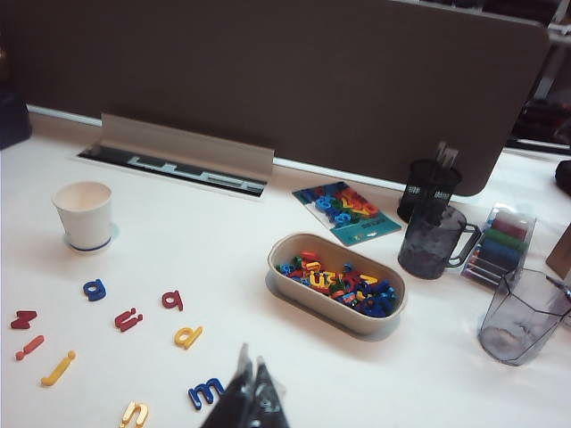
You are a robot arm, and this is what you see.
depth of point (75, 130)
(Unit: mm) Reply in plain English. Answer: Along the camera's viewing axis, point (75, 130) is 885mm out.
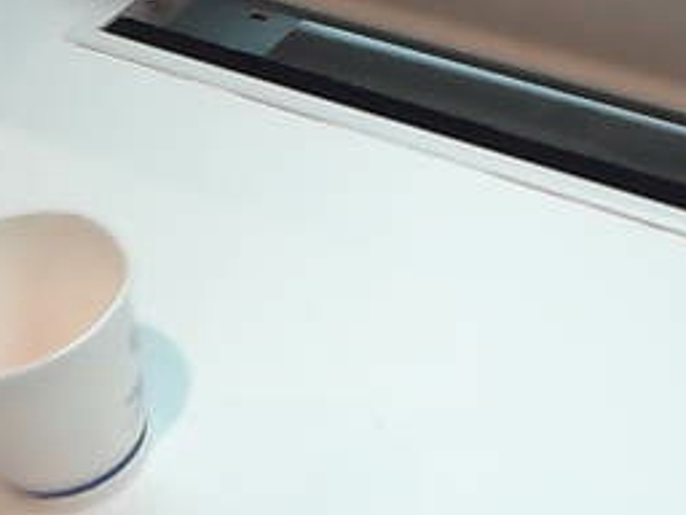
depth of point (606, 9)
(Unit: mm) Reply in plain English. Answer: Along the camera's viewing axis, point (606, 9) is 583mm out.
